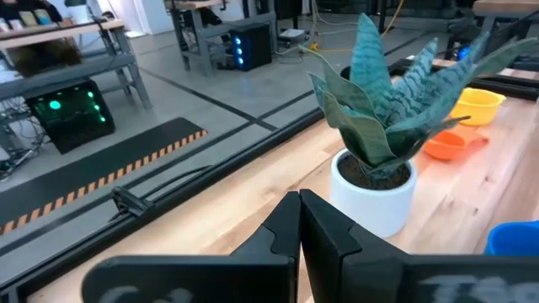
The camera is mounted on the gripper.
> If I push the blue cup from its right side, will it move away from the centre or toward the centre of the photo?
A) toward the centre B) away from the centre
A
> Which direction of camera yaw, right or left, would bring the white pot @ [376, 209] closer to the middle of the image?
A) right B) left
A
